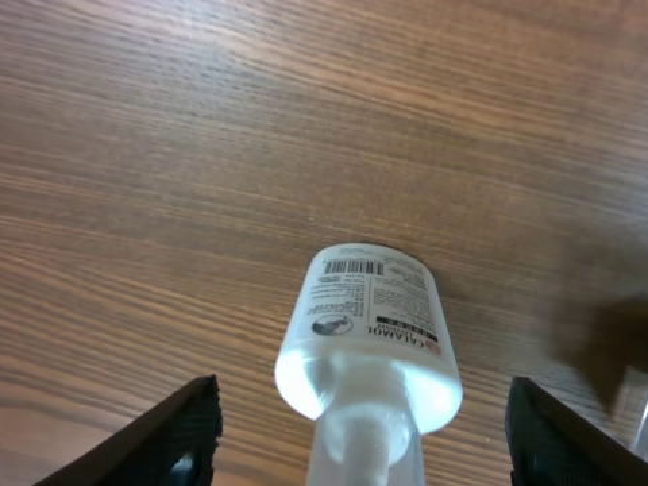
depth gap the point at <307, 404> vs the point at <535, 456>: 0.067 metres
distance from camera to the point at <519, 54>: 0.184 metres
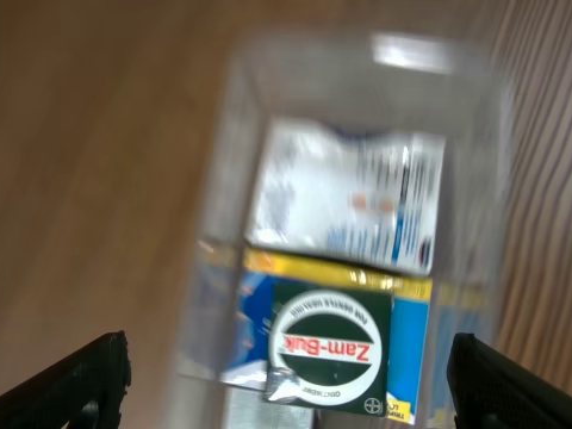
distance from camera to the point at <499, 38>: 0.274 metres
